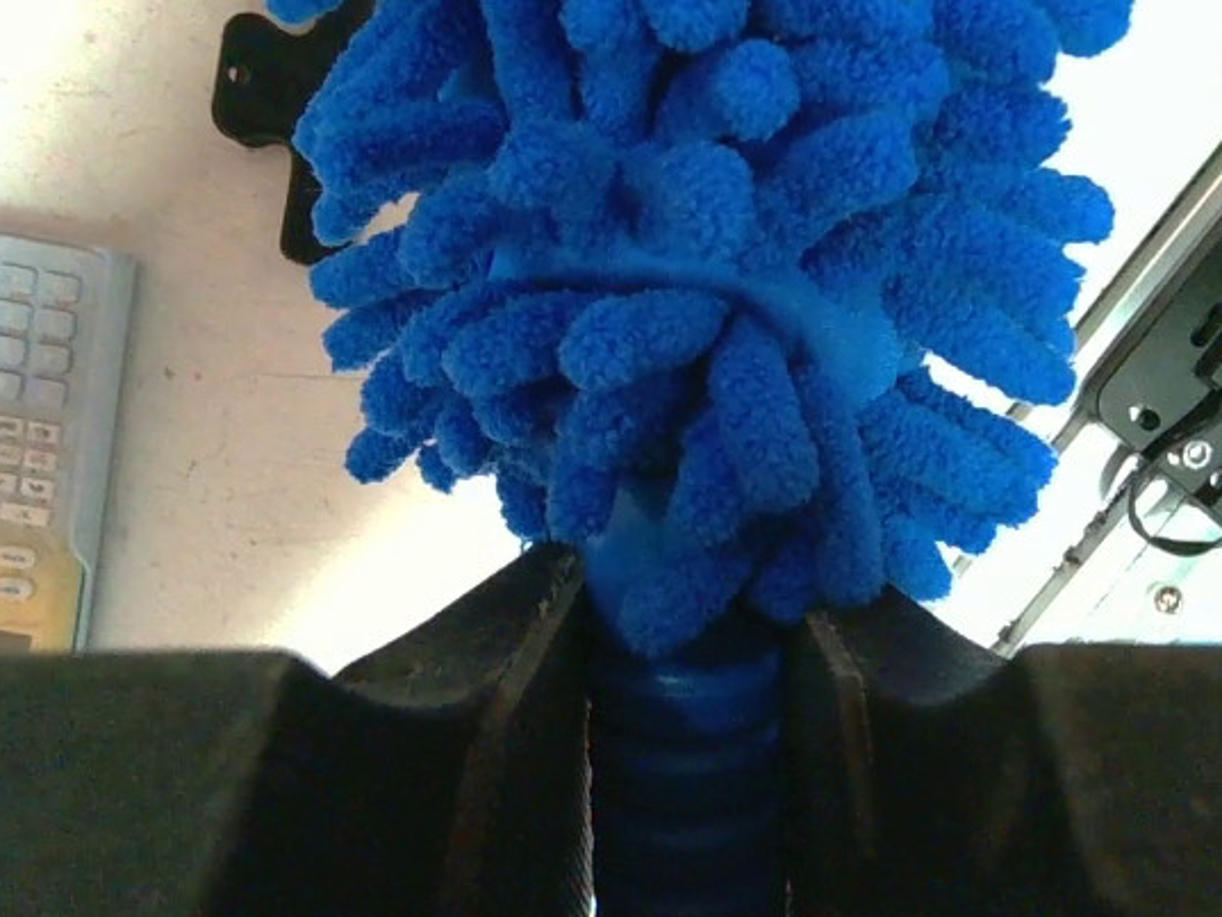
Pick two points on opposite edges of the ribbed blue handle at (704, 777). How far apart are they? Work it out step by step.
Real size ≈ 2.2 cm
Opposite edges: (593, 779), (781, 777)
Apparent size = sqrt((781 - 593)^2 + (779 - 777)^2) = 188 px
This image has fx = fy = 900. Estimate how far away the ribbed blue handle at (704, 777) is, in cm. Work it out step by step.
Depth = focal length * real size / apparent size = 900 * 2.2 / 188 = 10.5 cm
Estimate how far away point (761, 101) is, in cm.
8.5
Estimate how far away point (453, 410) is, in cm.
11.2
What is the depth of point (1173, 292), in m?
0.28
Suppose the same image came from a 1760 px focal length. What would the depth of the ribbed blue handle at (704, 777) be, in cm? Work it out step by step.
Depth = focal length * real size / apparent size = 1760 * 2.2 / 188 = 20.6 cm
